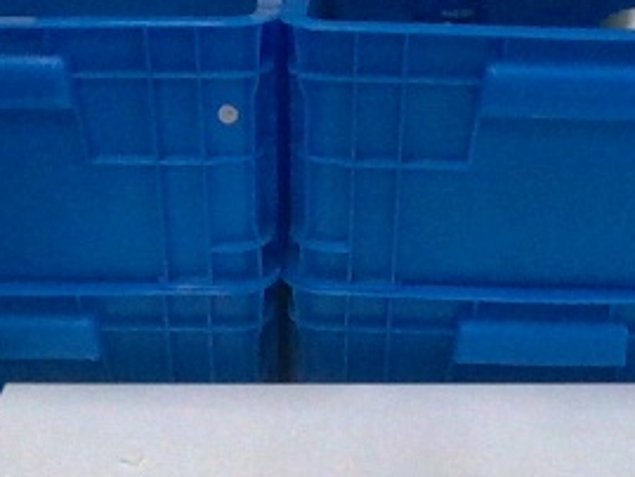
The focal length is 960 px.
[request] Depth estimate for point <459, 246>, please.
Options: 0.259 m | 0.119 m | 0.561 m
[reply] 0.561 m
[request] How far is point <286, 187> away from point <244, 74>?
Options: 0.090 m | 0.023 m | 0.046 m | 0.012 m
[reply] 0.090 m
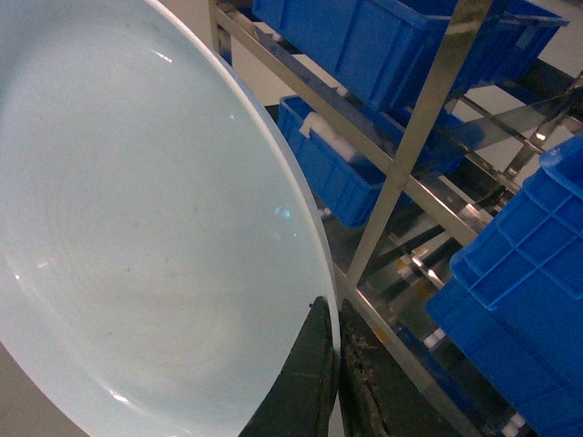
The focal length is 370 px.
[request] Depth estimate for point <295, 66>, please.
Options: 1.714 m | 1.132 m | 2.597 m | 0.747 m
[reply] 0.747 m
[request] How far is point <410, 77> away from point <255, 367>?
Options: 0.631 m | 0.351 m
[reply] 0.631 m
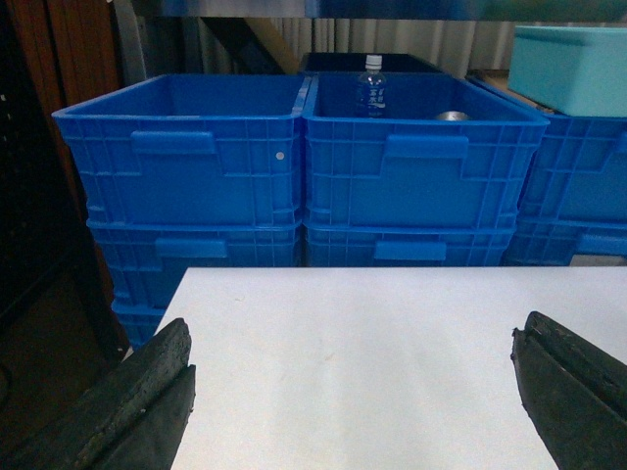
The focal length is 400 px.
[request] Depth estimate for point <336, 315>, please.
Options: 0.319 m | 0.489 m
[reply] 0.489 m
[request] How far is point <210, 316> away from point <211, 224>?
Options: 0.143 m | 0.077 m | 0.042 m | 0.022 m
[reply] 0.143 m
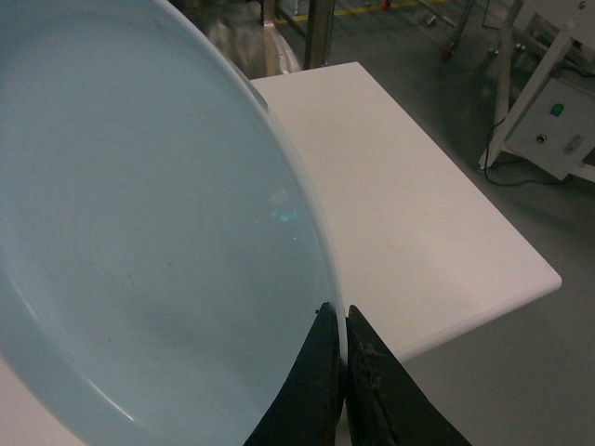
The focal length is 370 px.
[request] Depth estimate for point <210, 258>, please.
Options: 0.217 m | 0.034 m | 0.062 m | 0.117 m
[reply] 0.117 m
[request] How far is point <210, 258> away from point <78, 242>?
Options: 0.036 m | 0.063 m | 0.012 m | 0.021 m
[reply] 0.063 m
